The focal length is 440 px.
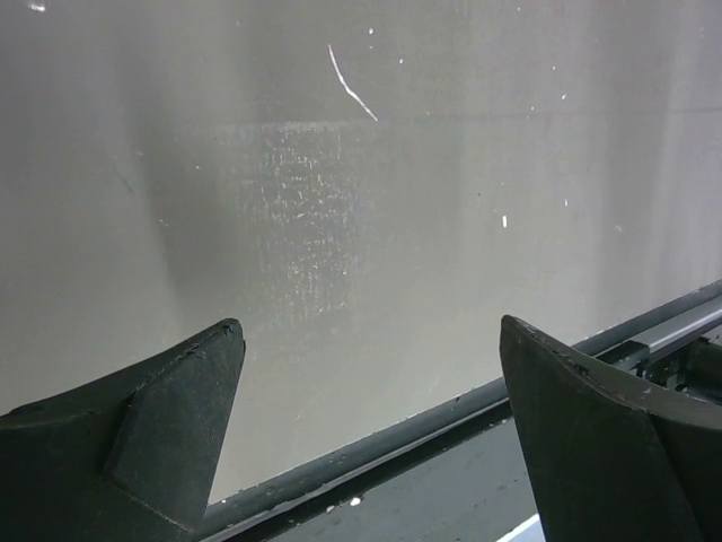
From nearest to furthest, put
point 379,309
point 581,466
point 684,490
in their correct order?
point 684,490 < point 581,466 < point 379,309

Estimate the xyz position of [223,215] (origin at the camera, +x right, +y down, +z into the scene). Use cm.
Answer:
(-6.3, -2.5, 19.4)

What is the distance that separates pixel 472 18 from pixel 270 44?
116 mm

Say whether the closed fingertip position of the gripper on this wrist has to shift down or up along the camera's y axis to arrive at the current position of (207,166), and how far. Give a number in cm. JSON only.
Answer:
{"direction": "up", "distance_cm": 6.3}

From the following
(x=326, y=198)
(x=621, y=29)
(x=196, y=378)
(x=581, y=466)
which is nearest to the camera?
(x=581, y=466)

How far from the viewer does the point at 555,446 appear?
10.3 cm

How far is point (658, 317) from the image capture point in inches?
17.34

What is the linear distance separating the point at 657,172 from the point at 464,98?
225 mm

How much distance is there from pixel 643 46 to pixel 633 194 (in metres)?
0.109

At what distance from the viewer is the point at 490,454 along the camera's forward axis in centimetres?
33.9

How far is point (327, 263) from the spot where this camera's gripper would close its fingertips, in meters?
0.084

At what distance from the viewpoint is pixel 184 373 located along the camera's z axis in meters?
0.104

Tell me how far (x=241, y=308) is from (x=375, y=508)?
17.2 centimetres

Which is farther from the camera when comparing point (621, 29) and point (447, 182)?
point (621, 29)

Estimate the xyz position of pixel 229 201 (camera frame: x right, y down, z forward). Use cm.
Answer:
(-6.0, -3.1, 19.4)

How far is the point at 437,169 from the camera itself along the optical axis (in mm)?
248

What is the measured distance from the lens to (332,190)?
0.218m

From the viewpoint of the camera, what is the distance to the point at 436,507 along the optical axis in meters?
0.319

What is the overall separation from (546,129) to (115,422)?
0.288 m

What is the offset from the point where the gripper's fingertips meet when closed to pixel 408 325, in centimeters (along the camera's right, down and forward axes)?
(2.4, 1.3, 11.7)

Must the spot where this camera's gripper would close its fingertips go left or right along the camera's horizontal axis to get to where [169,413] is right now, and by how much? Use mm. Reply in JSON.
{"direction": "left", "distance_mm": 45}

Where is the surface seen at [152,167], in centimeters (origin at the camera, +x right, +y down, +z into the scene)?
(-8.6, -4.2, 17.5)

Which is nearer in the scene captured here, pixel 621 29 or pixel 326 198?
pixel 326 198

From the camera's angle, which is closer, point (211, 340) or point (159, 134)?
point (211, 340)

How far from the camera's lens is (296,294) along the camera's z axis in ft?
0.729

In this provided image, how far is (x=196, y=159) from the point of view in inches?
7.20

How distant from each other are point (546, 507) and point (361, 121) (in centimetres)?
17.8
